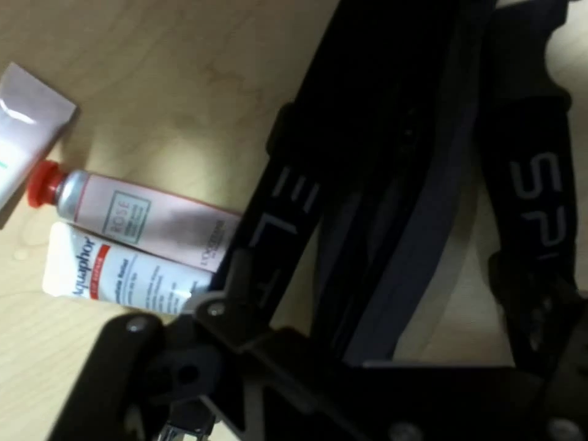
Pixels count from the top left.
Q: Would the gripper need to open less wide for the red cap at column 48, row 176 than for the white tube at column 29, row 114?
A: yes
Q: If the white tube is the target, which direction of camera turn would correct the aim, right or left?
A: left
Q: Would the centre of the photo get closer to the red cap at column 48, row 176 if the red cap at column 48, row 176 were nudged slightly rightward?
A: yes
